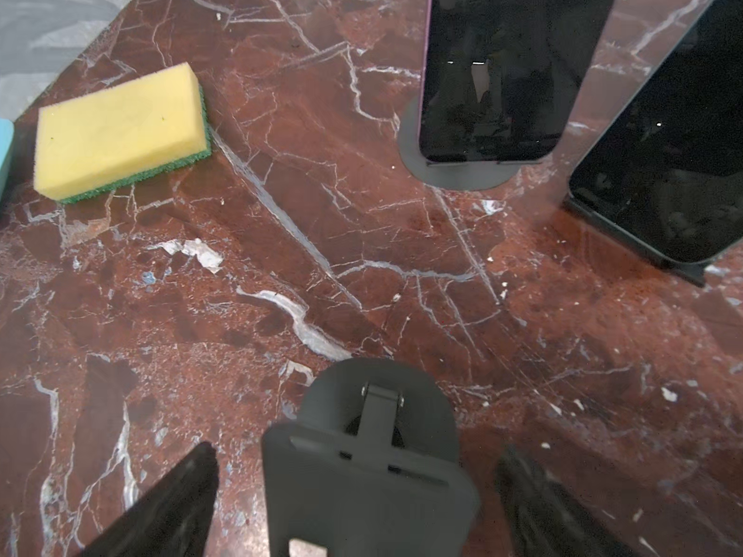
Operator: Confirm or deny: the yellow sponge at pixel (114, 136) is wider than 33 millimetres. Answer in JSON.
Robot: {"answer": true}
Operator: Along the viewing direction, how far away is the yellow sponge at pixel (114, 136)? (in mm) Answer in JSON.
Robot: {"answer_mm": 220}
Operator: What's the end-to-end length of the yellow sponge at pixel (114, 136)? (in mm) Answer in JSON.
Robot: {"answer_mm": 119}
